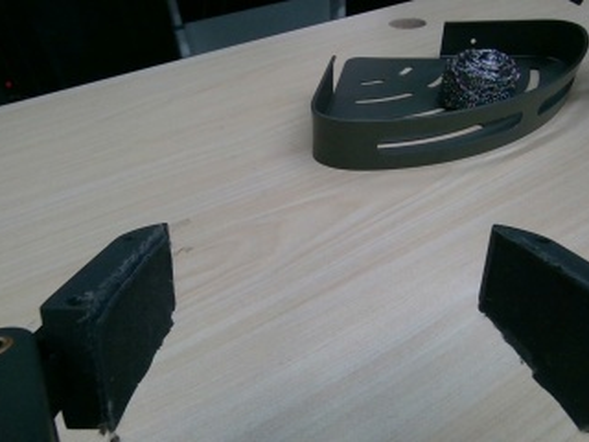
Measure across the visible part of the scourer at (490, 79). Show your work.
Real size: about 6.2 cm
Opposite edges: (442, 79), (521, 79)
Size in the image = 521 - 442 = 79 px
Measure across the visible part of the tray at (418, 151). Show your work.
Real size: about 21.3 cm
Opposite edges: (312, 114), (577, 70)
Size in the image = sqrt((577 - 312)^2 + (114 - 70)^2) = 269 px
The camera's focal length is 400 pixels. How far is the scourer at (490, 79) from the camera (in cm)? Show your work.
Distance = focal length * real size / size in the image = 400 * 6.2 / 79 = 31.4 cm
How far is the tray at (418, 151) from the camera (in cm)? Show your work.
Distance = focal length * real size / size in the image = 400 * 21.3 / 269 = 31.7 cm
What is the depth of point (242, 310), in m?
0.22
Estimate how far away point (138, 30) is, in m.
1.45
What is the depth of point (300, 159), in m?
0.32
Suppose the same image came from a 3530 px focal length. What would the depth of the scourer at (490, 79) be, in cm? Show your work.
Distance = focal length * real size / size in the image = 3530 * 6.2 / 79 = 277.0 cm
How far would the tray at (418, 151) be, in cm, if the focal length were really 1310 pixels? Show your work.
Distance = focal length * real size / size in the image = 1310 * 21.3 / 269 = 103.7 cm
